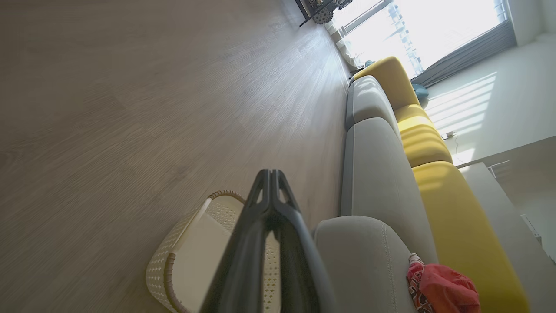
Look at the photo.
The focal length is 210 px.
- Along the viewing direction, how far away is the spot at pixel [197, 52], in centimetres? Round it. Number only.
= 79
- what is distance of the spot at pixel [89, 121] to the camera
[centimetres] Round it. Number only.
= 44
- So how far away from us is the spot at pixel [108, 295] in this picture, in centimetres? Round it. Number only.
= 36
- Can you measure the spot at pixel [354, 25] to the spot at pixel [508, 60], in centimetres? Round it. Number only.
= 226
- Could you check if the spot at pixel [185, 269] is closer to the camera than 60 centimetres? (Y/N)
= Y
